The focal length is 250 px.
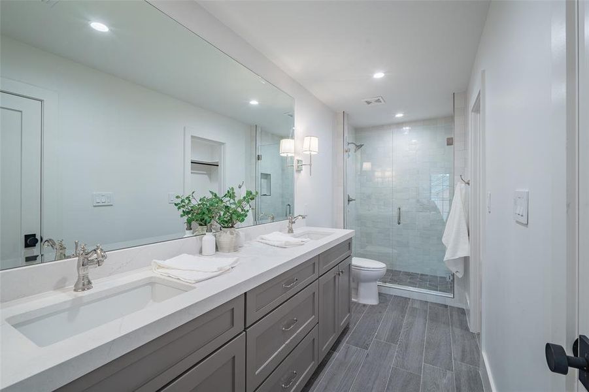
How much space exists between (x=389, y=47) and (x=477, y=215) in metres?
1.60

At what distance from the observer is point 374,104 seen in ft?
10.2

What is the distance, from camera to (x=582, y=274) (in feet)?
1.69

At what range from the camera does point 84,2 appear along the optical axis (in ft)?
3.44

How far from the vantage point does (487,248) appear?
1.56 m

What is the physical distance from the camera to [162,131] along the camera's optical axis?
1.36 m

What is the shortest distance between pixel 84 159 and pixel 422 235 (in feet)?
12.6

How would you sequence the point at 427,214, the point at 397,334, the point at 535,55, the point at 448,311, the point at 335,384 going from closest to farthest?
the point at 535,55, the point at 335,384, the point at 397,334, the point at 448,311, the point at 427,214

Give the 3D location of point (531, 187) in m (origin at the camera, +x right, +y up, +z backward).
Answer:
(0.79, 0.03, -0.84)

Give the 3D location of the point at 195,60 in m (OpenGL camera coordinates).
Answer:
(-0.61, 0.83, -1.54)

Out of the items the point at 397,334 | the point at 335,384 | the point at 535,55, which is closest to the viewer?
the point at 535,55

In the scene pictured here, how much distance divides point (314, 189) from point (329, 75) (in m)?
1.18

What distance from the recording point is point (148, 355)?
0.71 meters

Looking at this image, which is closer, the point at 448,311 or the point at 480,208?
the point at 480,208

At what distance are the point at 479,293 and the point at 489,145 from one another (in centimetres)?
136

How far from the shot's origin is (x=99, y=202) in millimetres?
1099

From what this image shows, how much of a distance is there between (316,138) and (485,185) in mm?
1472

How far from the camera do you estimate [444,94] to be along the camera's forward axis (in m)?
2.79

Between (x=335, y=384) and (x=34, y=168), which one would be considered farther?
(x=335, y=384)

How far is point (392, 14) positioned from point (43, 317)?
221 cm

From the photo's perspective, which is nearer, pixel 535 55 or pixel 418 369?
pixel 535 55

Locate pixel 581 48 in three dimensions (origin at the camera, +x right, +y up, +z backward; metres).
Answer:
(0.60, 0.31, -0.52)

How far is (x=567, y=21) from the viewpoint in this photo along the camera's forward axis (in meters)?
0.56
